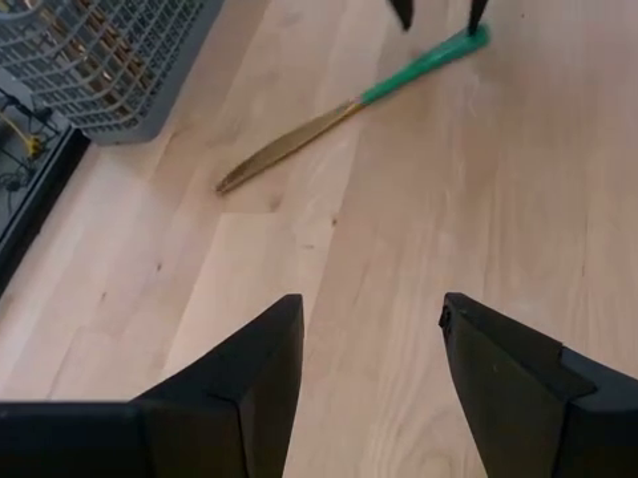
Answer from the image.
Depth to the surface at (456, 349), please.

9.4 cm.

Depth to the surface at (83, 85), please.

35.4 cm.

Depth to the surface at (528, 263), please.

21.8 cm.

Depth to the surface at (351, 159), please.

29.9 cm.

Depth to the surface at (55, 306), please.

34.6 cm.

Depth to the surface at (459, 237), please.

24.0 cm.

